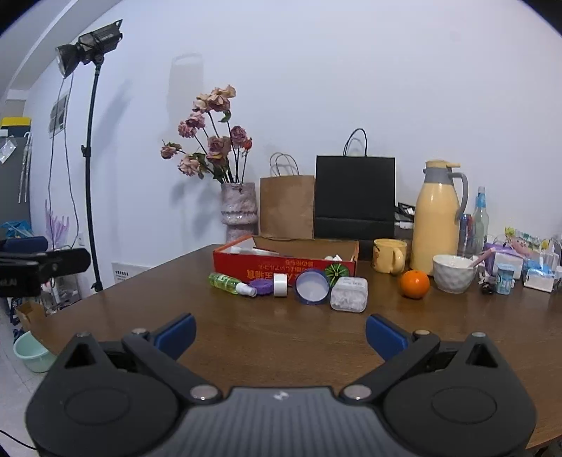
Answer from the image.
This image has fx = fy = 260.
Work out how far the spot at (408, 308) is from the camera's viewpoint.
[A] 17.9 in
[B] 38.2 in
A
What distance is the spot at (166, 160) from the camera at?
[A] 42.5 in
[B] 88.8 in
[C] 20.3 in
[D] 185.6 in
A
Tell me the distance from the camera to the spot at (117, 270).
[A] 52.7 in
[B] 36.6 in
A
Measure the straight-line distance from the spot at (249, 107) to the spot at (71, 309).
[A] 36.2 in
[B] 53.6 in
A
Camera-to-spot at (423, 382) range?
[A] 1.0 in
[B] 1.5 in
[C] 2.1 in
C
